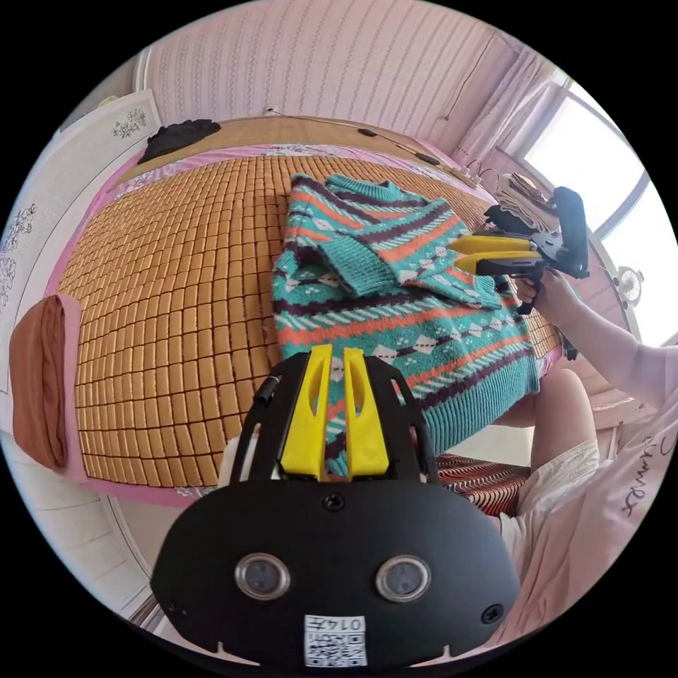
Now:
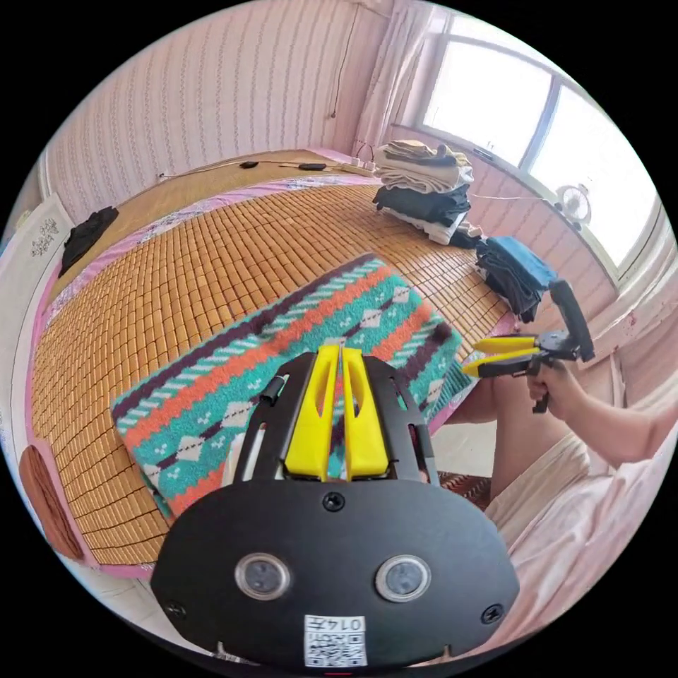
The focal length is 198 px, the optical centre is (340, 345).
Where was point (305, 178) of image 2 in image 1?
[423, 167]
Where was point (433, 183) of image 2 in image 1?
[539, 223]
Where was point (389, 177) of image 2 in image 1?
[505, 201]
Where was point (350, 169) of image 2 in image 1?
[458, 175]
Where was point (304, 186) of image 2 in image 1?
[425, 173]
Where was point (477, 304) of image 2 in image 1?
[543, 327]
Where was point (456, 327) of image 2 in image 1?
[531, 337]
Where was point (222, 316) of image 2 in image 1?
hidden
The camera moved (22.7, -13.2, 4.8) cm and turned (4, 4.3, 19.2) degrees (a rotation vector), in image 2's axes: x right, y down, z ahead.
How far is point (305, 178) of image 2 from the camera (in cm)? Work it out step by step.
In image 1: (423, 167)
Lens distortion: too large to triangulate
Depth ≈ 75.2 cm
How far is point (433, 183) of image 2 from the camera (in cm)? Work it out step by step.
In image 1: (539, 223)
Lens distortion: too large to triangulate
Depth ≈ 45.2 cm
